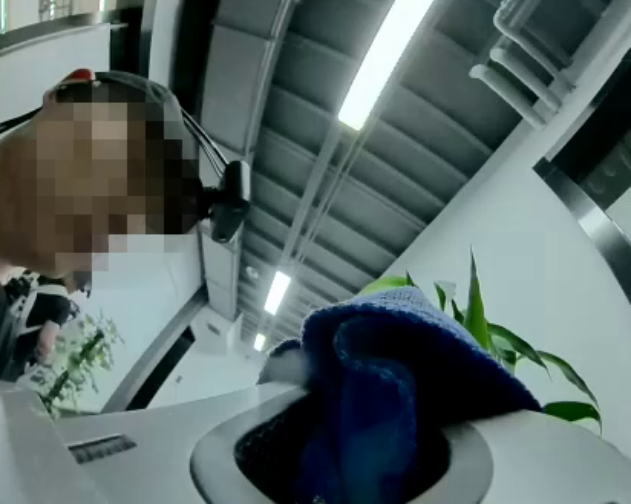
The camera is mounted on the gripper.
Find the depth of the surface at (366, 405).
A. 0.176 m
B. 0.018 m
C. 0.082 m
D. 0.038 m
C. 0.082 m

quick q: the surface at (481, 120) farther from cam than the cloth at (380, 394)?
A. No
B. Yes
B. Yes

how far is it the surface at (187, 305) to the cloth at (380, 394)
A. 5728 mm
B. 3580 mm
A. 5728 mm

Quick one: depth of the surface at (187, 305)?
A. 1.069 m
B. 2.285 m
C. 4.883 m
C. 4.883 m

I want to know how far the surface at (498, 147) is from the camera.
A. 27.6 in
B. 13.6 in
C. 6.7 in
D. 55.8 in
D. 55.8 in

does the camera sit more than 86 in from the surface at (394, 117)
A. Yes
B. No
B. No

